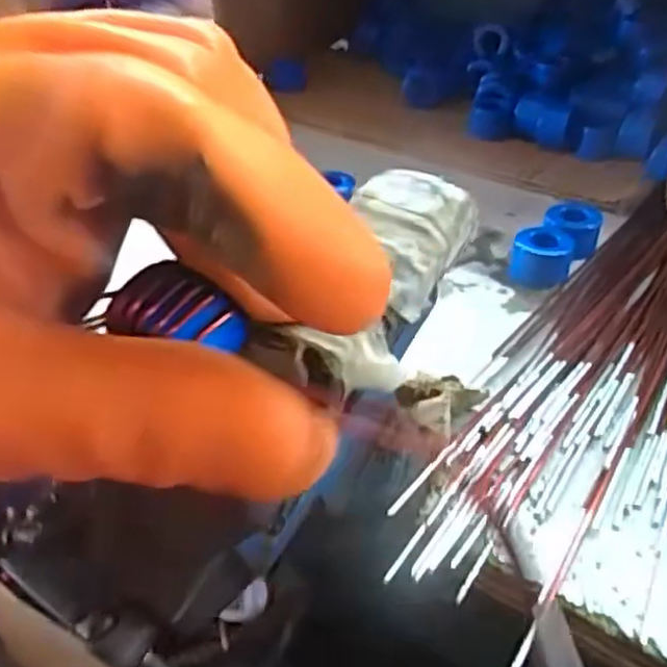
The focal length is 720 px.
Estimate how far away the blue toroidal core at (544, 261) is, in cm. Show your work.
Edge pixels: (508, 257), (573, 257)
Real size ~ 3.1 cm
Size in the image = 573 - 508 = 65 px
Distance from the camera = focal length * real size / size in the image = 720 * 3.1 / 65 = 34.3 cm
